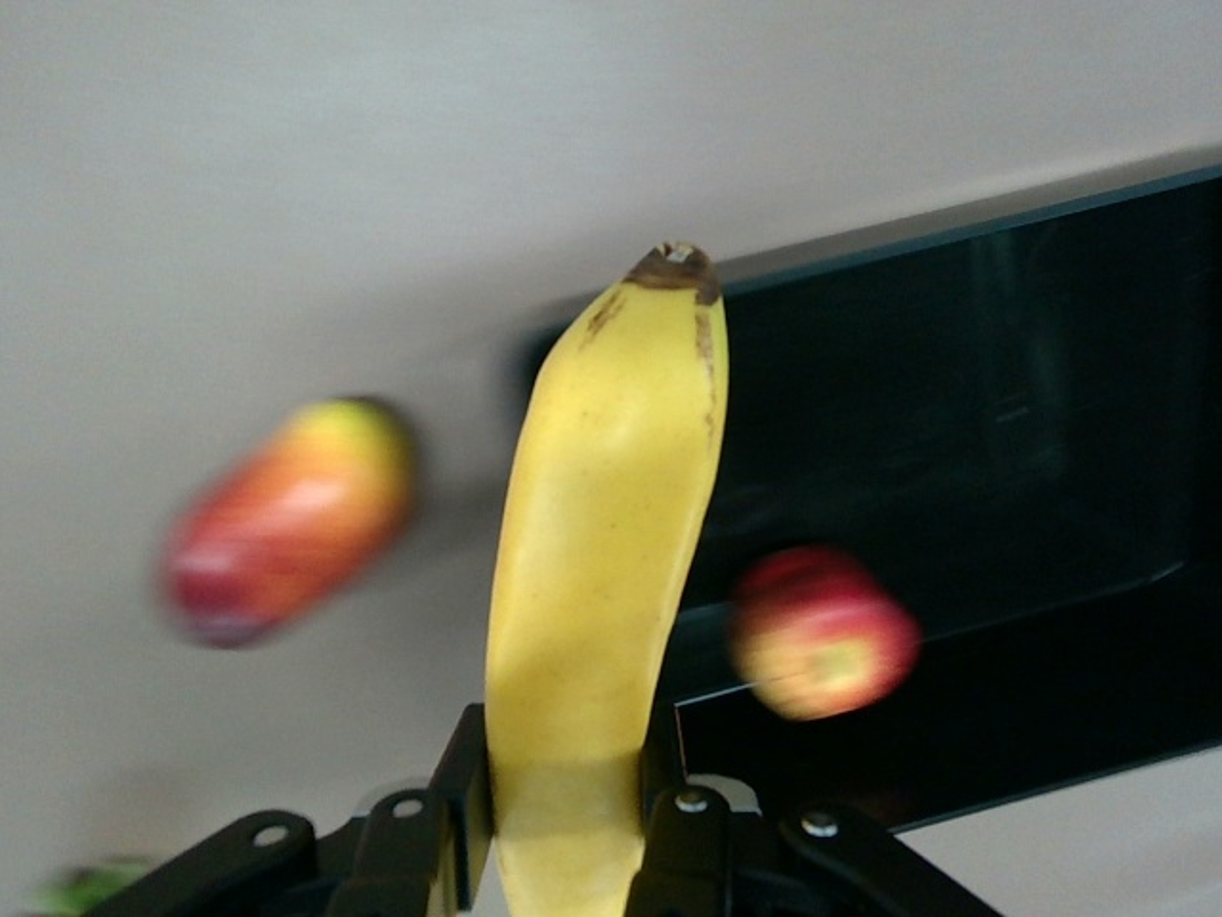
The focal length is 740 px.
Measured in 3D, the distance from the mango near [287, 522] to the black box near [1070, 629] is 38.1 centimeters.
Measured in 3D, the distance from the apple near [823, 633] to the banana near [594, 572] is 20.4 centimeters.
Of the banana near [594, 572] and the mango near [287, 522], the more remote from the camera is the mango.
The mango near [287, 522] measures 6.4 centimeters across.
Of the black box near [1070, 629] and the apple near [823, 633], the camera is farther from the black box.
